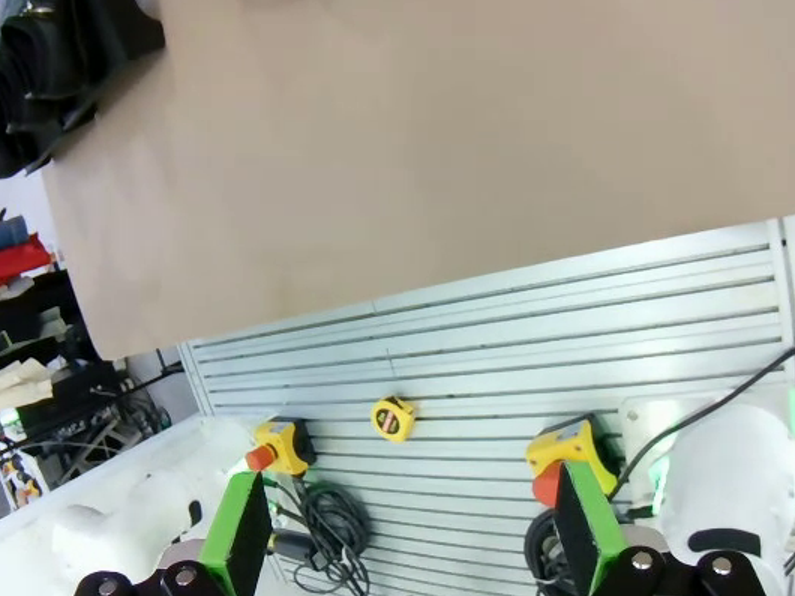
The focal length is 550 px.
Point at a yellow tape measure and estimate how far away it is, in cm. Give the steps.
Location: (392, 416)
Edge pixels: (372, 408), (411, 428)
Span in the image = sqrt((411 - 372)^2 + (428 - 408)^2) = 44 px
Actual span: about 6.1 cm
Depth = focal length * actual span / span in the image = 550 * 6.1 / 44 = 76.2 cm
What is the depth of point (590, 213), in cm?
37.6
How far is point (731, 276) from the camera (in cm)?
44.6
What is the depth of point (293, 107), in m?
0.493
